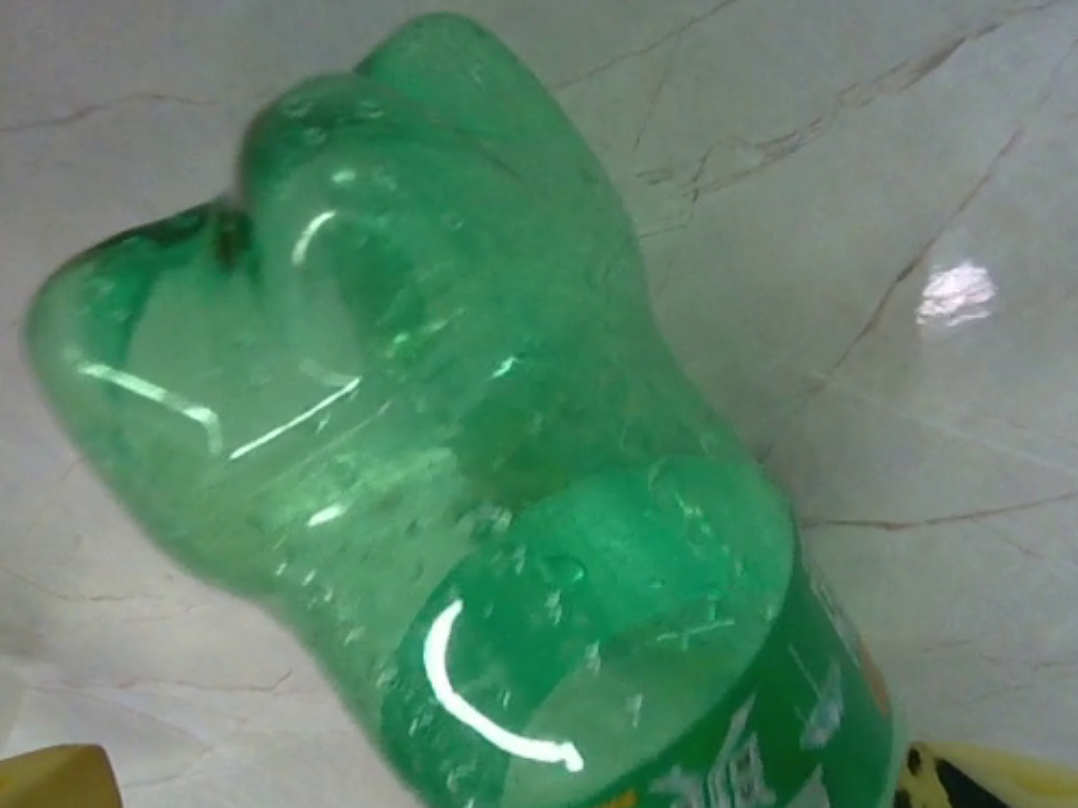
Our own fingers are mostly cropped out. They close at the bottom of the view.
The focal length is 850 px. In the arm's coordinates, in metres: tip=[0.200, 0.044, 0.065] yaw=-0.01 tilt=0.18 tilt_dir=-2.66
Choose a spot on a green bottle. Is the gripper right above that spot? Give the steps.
Green bottle: pixel (502, 595)
Where the gripper would land: (504, 787)
Gap right in the image ≈ 0.000 m
Gap up in the image ≈ 0.025 m
Image right, in the arm's axes = (cos(yaw), sin(yaw)) = (cos(-0.01), sin(-0.01)) = (1.000, -0.010)
Image up, in the arm's axes = (-sin(yaw), cos(yaw)) = (0.010, 1.000)
Move = gap right * image right + gap up * image up = 0.000 * (1.000, -0.010) + 0.025 * (0.010, 1.000) = (0.000, 0.025) m
New position = tip + move = (0.200, 0.044) + (0.000, 0.025) = (0.200, 0.069) m
Length of the move = sqrt(0.000^2 + 0.025^2) = 0.025 m
Lined up (within 0.02 m)? 0.025 >= 0.02, so no
